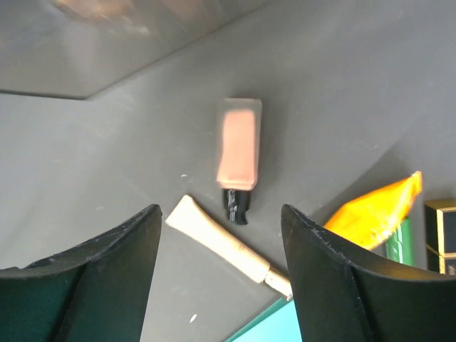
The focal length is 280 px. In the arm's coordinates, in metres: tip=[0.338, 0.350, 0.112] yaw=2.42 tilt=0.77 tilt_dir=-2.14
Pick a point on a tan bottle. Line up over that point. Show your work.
Tan bottle: at (239, 143)
Where the gripper would land: (234, 189)
Gap right in the image: about 0.004 m
Gap up in the image: about 0.035 m
Image right, in the arm's axes = (cos(yaw), sin(yaw)) = (cos(2.42), sin(2.42)) = (-0.751, 0.661)
Image up, in the arm's axes = (-sin(yaw), cos(yaw)) = (-0.661, -0.751)
Move = gap right * image right + gap up * image up = 0.004 * (-0.751, 0.661) + 0.035 * (-0.661, -0.751) = (-0.026, -0.024) m
Goal = tip + move = (0.338, 0.350) + (-0.026, -0.024) = (0.312, 0.326) m
Length of the move = sqrt((-0.026)^2 + (-0.024)^2) = 0.035 m
Lined up before the move (within 0.02 m)? 0.035 >= 0.02, so no
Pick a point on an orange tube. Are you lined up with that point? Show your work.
Orange tube: at (376, 206)
Where the gripper would land: (234, 189)
Gap right in the image: about 0.106 m
Gap up in the image: about -0.010 m
Image right, in the arm's axes = (cos(yaw), sin(yaw)) = (cos(2.42), sin(2.42)) = (-0.751, 0.661)
Image up, in the arm's axes = (-sin(yaw), cos(yaw)) = (-0.661, -0.751)
Move = gap right * image right + gap up * image up = 0.106 * (-0.751, 0.661) + (-0.010) * (-0.661, -0.751) = (-0.073, 0.078) m
Goal = tip + move = (0.338, 0.350) + (-0.073, 0.078) = (0.265, 0.428) m
Length of the move = sqrt((-0.073)^2 + 0.078^2) = 0.107 m
Lined up (within 0.02 m)? 0.107 >= 0.02, so no
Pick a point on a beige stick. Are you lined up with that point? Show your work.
Beige stick: at (226, 248)
Where the gripper would land: (234, 189)
Gap right in the image: about -0.008 m
Gap up in the image: about -0.054 m
Image right, in the arm's axes = (cos(yaw), sin(yaw)) = (cos(2.42), sin(2.42)) = (-0.751, 0.661)
Image up, in the arm's axes = (-sin(yaw), cos(yaw)) = (-0.661, -0.751)
Move = gap right * image right + gap up * image up = -0.008 * (-0.751, 0.661) + (-0.054) * (-0.661, -0.751) = (0.042, 0.035) m
Goal = tip + move = (0.338, 0.350) + (0.042, 0.035) = (0.380, 0.385) m
Length of the move = sqrt(0.042^2 + 0.035^2) = 0.055 m
Lined up (within 0.02 m)? 0.055 >= 0.02, so no
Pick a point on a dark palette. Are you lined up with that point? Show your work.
Dark palette: at (444, 226)
Where the gripper would land: (234, 189)
Gap right in the image: about 0.155 m
Gap up in the image: about -0.023 m
Image right, in the arm's axes = (cos(yaw), sin(yaw)) = (cos(2.42), sin(2.42)) = (-0.751, 0.661)
Image up, in the arm's axes = (-sin(yaw), cos(yaw)) = (-0.661, -0.751)
Move = gap right * image right + gap up * image up = 0.155 * (-0.751, 0.661) + (-0.023) * (-0.661, -0.751) = (-0.101, 0.120) m
Goal = tip + move = (0.338, 0.350) + (-0.101, 0.120) = (0.237, 0.470) m
Length of the move = sqrt((-0.101)^2 + 0.120^2) = 0.157 m
Lined up (within 0.02 m)? 0.157 >= 0.02, so no
